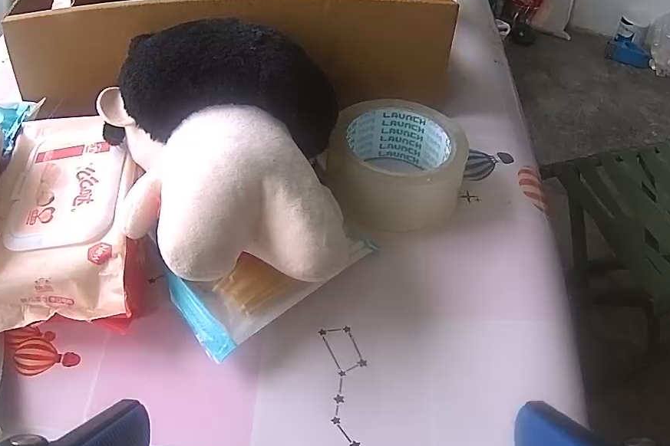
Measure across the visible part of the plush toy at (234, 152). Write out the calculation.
Physical span: about 13.0 cm
Opposite edges: (135, 160), (325, 145)
Span in pixels = sqrt((325 - 135)^2 + (160 - 145)^2) = 191 px
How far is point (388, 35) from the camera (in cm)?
44.5
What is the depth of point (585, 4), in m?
1.697
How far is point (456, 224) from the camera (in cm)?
42.9
